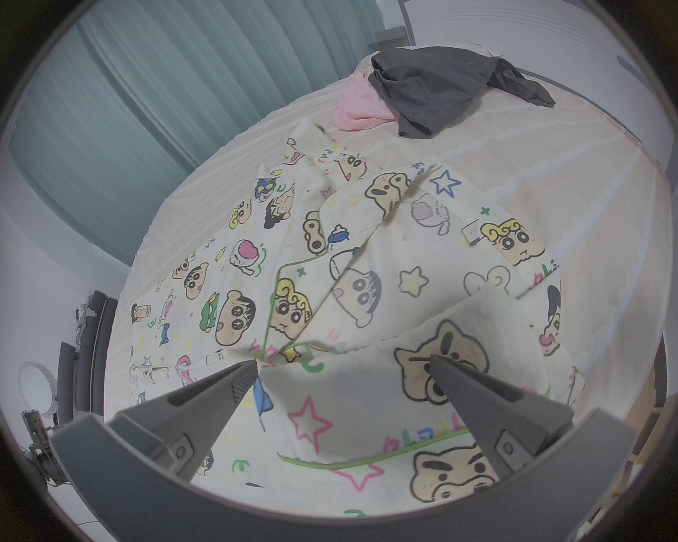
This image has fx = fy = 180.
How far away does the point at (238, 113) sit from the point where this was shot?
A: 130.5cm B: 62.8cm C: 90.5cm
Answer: C
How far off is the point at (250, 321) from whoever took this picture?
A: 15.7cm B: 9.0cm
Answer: A
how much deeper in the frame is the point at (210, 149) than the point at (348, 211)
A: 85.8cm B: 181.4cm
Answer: A
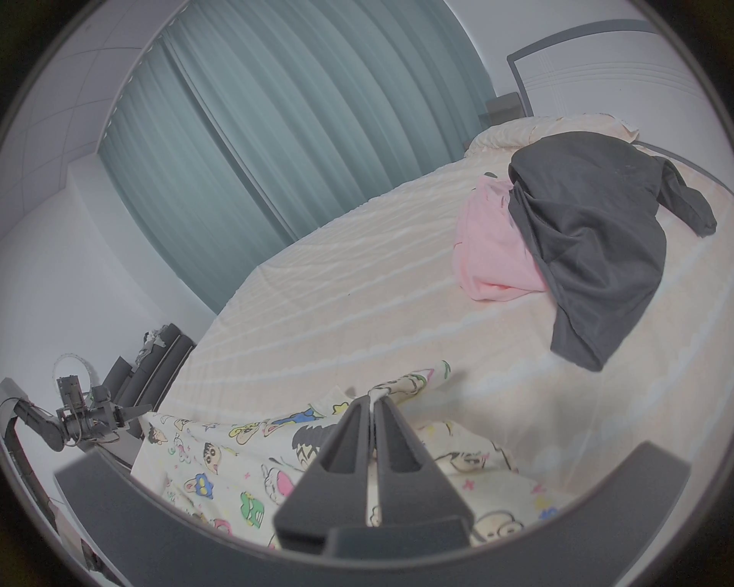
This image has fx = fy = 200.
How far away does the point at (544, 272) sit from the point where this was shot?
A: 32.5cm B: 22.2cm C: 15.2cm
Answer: C
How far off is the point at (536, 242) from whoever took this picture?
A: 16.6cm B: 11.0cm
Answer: A
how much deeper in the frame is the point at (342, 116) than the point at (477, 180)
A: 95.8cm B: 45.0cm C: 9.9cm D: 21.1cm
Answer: B
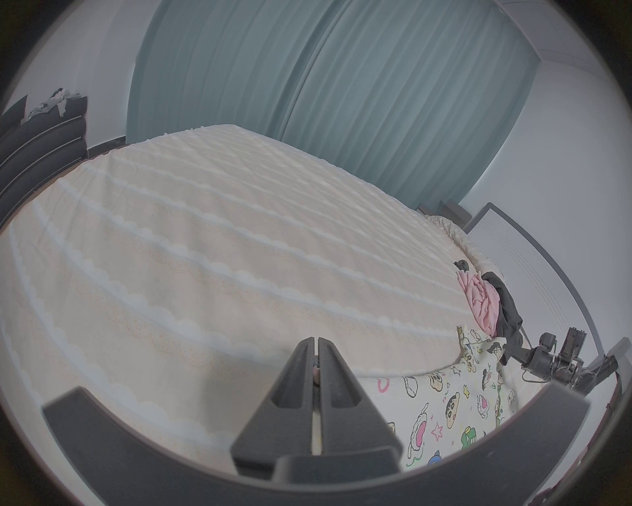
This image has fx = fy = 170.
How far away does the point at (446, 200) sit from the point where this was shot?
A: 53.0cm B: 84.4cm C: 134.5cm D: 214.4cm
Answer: C
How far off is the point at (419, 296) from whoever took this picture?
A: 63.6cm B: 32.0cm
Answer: B
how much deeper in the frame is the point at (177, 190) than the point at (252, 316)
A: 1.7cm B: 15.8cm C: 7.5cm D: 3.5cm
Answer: C
